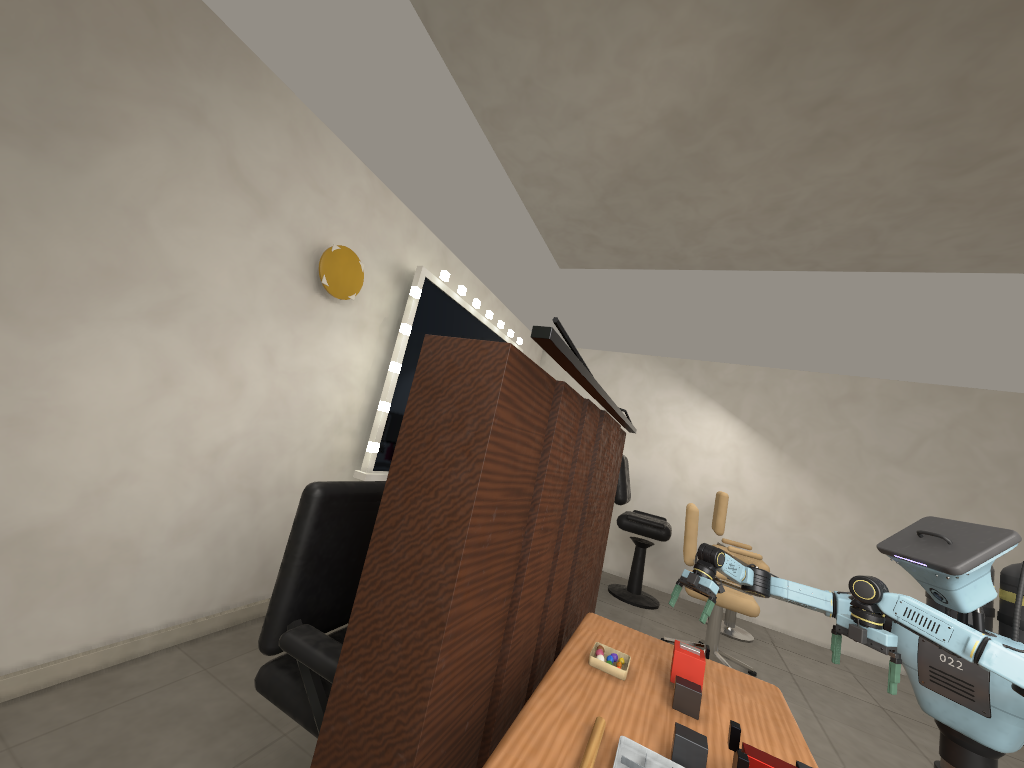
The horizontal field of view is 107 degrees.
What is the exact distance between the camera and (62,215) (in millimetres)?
1444

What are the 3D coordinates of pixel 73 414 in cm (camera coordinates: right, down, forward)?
(-176.9, 12.3, 154.2)

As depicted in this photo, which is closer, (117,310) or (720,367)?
(117,310)

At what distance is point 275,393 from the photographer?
2279mm

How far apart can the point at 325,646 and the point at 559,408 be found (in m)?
0.964

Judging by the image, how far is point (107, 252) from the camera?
156.5 centimetres

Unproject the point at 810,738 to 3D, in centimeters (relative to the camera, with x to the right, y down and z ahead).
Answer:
(186.6, 221.6, 239.0)

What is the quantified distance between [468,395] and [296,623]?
900 mm

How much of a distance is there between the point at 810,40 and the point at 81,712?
17.151 feet

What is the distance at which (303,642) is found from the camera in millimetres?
1062

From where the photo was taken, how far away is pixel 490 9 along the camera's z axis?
279.5cm

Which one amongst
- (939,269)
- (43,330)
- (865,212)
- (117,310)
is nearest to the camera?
(43,330)

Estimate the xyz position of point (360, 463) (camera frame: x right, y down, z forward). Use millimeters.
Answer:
(-1174, 616, 2962)

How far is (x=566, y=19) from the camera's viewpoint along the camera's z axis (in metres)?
2.749

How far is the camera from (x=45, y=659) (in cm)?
156.7

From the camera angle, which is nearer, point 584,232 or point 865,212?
point 865,212

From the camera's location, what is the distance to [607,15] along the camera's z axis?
105.04 inches

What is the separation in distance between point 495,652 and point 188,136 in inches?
97.69

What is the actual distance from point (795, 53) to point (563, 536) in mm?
3565

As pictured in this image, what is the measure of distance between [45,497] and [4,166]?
121.3cm

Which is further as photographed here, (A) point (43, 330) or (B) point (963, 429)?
(B) point (963, 429)

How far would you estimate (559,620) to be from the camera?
1630 mm

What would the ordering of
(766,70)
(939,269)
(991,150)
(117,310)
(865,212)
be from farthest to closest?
(939,269), (865,212), (991,150), (766,70), (117,310)
